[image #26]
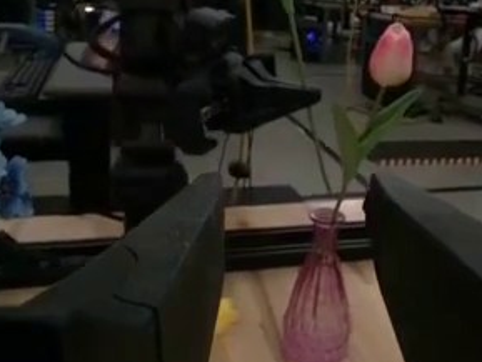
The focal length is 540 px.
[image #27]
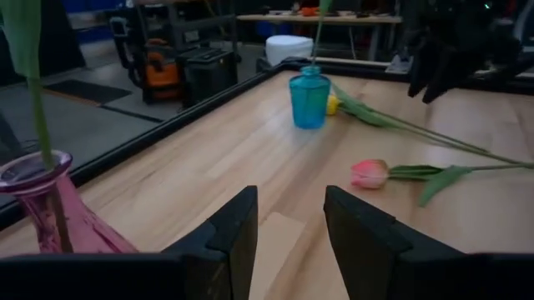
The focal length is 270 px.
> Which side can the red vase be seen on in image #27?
Left
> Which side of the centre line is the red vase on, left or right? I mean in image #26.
Right
